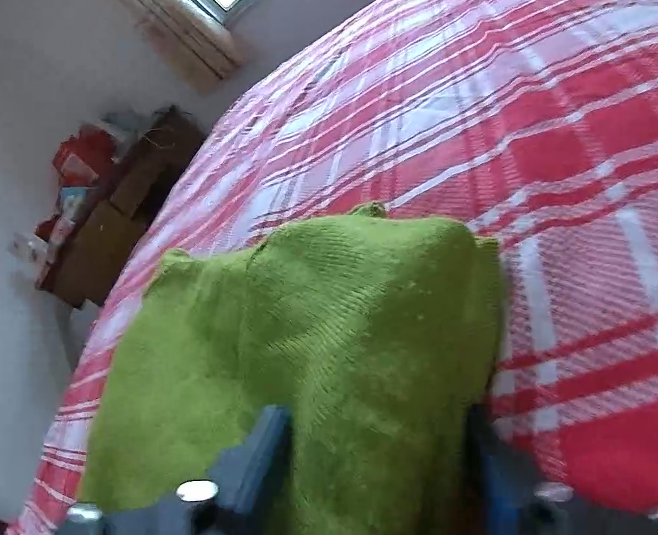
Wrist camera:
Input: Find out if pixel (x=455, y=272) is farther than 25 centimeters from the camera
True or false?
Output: false
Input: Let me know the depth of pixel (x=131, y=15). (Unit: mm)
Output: The camera is 1613 millimeters from pixel (x=131, y=15).
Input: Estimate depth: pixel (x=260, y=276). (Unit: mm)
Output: Estimated at 158 millimeters.
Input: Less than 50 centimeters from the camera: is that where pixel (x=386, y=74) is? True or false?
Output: true
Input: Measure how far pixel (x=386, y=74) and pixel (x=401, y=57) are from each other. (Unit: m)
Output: About 0.032 meters apart.
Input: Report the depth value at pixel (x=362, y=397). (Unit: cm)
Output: Roughly 9.8 centimeters from the viewpoint.
